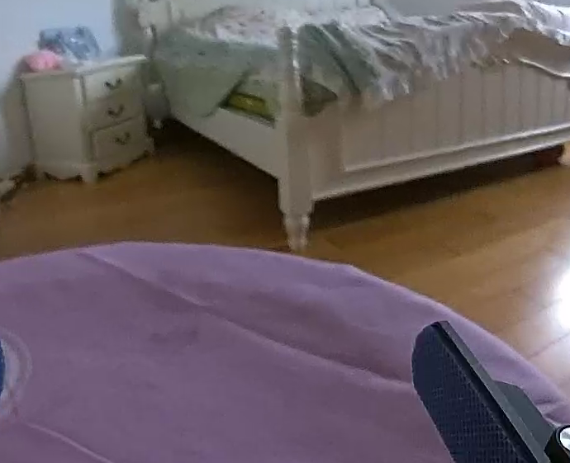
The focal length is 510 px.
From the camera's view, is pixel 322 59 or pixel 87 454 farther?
pixel 322 59

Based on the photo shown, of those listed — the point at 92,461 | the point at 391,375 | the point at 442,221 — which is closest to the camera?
the point at 92,461

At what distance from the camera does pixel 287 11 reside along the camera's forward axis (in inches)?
131.75

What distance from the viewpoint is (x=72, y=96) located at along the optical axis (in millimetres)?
2284

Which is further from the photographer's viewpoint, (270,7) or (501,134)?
(270,7)

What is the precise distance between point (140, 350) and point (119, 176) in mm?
2317

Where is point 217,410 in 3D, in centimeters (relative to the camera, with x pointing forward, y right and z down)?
(25.5, -3.3, 9.4)

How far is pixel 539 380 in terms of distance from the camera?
0.248 metres

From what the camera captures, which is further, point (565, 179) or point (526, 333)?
point (565, 179)

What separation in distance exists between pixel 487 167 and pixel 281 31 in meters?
1.365

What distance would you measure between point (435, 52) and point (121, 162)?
67.80 inches

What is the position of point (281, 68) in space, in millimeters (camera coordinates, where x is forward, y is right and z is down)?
(1494, -3, -489)

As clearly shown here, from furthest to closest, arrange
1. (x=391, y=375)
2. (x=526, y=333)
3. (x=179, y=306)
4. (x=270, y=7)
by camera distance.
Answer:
1. (x=270, y=7)
2. (x=526, y=333)
3. (x=179, y=306)
4. (x=391, y=375)

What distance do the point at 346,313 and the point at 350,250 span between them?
1343 millimetres

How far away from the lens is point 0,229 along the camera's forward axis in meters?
1.891

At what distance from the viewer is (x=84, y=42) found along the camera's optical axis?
2659mm

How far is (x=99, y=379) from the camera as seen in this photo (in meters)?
0.275

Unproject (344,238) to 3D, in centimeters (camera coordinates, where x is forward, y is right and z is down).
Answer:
(173.8, 20.5, 2.3)

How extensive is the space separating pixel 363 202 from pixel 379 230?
0.246m

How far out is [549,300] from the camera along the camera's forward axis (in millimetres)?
1321

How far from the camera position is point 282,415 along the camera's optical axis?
0.821 ft

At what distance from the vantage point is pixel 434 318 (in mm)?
310

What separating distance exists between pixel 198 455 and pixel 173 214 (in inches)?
72.12
